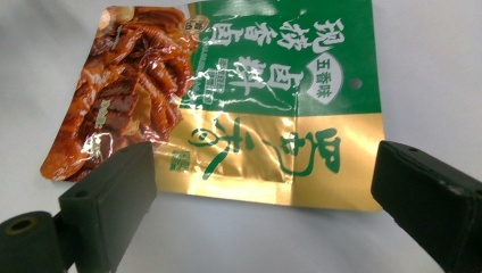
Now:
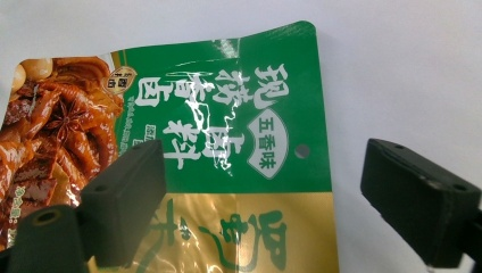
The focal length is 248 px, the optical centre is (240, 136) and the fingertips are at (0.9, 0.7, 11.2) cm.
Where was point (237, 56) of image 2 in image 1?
[298, 12]
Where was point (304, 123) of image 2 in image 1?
[357, 63]
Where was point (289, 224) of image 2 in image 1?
[343, 138]
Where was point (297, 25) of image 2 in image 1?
out of view
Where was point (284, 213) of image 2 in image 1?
[339, 129]
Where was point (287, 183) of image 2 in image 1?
[341, 107]
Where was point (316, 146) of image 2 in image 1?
[368, 79]
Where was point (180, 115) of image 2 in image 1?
[249, 53]
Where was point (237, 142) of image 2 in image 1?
[296, 78]
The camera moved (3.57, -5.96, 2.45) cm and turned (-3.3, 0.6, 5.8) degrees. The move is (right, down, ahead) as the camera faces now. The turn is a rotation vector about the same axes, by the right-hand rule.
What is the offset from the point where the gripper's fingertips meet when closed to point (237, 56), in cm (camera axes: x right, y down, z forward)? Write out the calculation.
In image 1: (298, 12)
Lens distortion: small
Without the rotation = (298, 12) rotated by (3.3, -0.6, -5.8) degrees = (283, -11)
Disparity in y = -11 - 56 = -67 px
Pixels from centre = -11 - 136 = -147 px
Depth = (focal length · move down - pixels from centre · move ahead) / disparity = (248 · (-5.96) - (-147) · 2.45) / (-67) = (-1478.08 - (-360.15)) / (-67) = -1117.93 / (-67) = 16.7 cm
Right of the camera = (x - centre x) · depth / focal length = (237 - 240) · 16.7 / 248 = -0.2 cm
Down from the camera = (y - centre y) · depth / focal length = (56 - 136) · 16.7 / 248 = -5.4 cm
Offset = (right, down, depth) - fingertips = (-0.2, -5.4, 16.7) - (0.9, 0.7, 11.2) = (-1.1, -6.1, 5.5) cm
Between the fingers? no
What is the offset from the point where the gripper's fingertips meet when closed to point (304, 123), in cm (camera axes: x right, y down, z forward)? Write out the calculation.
In image 1: (357, 63)
Lens distortion: small
Without the rotation = (357, 63) rotated by (3.3, -0.6, -5.8) degrees = (347, 36)
Disparity in y = 36 - 123 = -87 px
Pixels from centre = 36 - 136 = -100 px
Depth = (focal length · move down - pixels from centre · move ahead) / disparity = (248 · (-5.96) - (-100) · 2.45) / (-87) = (-1478.08 - (-245)) / (-87) = -1233.08 / (-87) = 14.2 cm
Right of the camera = (x - centre x) · depth / focal length = (304 - 240) · 14.2 / 248 = 3.7 cm
Down from the camera = (y - centre y) · depth / focal length = (123 - 136) · 14.2 / 248 = -0.7 cm
Offset = (right, down, depth) - fingertips = (3.7, -0.7, 14.2) - (0.9, 0.7, 11.2) = (2.8, -1.4, 3.0) cm
Between the fingers? no
